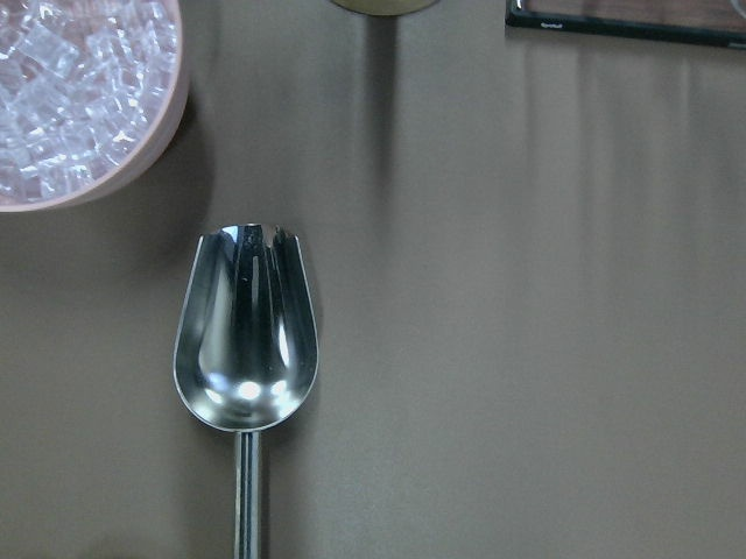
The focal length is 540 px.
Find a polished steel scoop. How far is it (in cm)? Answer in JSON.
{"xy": [247, 348], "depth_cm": 37.8}
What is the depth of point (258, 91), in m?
0.41
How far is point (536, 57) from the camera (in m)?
0.42
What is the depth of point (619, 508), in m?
0.41
